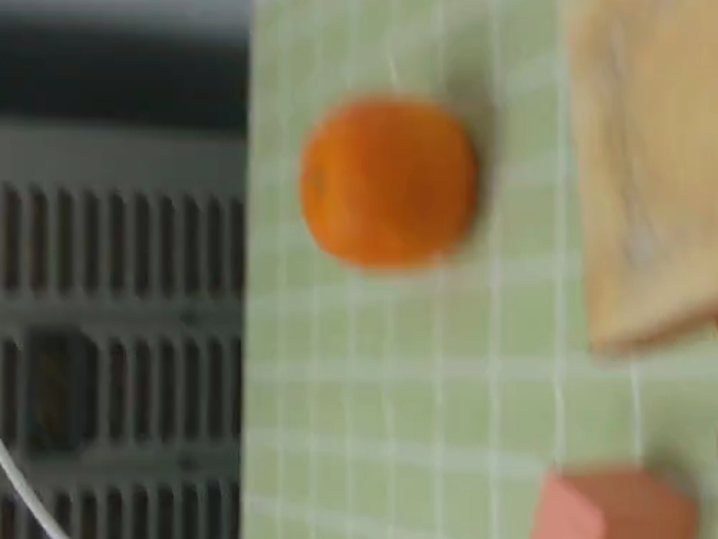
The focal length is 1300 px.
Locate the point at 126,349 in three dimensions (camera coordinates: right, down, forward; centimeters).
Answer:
(-15.8, 5.6, 94.4)

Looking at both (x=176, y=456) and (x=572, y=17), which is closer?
(x=572, y=17)

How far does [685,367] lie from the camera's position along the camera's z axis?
0.38 metres

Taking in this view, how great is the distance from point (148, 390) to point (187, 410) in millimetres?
30

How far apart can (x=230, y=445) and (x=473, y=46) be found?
510 millimetres

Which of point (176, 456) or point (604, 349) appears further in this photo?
point (176, 456)

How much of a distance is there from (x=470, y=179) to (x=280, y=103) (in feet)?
0.75

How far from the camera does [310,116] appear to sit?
669 mm

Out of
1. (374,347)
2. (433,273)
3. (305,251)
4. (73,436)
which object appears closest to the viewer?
(433,273)

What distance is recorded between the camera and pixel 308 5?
67.3 centimetres

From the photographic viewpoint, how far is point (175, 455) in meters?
0.94

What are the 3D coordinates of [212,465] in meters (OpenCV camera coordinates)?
(-0.102, 0.139, 0.948)

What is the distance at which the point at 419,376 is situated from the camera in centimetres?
54.3

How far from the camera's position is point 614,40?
13.00 inches

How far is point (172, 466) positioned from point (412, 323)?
431mm

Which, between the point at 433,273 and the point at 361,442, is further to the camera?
the point at 361,442

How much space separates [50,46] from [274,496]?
477 millimetres

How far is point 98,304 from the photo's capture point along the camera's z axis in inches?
37.16

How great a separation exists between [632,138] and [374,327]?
282 millimetres

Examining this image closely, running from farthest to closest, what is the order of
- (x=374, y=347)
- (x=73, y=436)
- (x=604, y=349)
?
1. (x=73, y=436)
2. (x=374, y=347)
3. (x=604, y=349)

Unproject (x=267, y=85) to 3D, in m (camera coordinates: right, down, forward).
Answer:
(-0.047, -0.098, 0.725)

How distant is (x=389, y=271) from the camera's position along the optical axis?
1.715ft

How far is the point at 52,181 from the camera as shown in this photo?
0.95 meters
